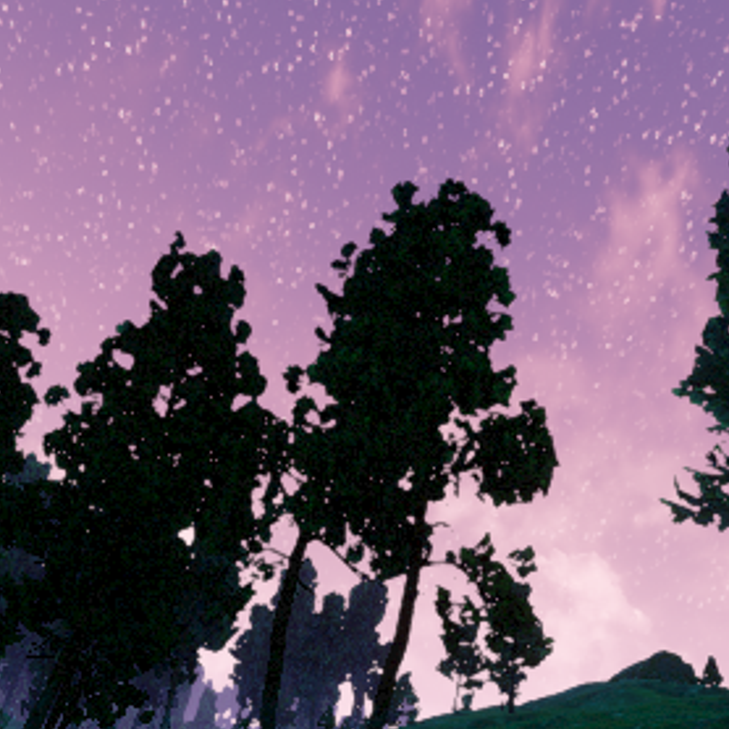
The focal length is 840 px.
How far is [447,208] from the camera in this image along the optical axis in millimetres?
43861

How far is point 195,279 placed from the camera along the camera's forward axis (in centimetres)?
4399

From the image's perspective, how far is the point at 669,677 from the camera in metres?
70.8

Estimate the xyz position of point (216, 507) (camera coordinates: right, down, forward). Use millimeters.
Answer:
(-6373, 6517, 36757)

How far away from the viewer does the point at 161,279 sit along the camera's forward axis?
1801 inches

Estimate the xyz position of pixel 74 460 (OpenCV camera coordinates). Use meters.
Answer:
(-12.43, 4.43, 36.95)

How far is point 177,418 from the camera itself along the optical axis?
3838cm

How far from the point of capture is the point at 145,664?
4344cm

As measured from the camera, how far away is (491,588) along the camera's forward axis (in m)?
38.6

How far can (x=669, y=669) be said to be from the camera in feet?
235
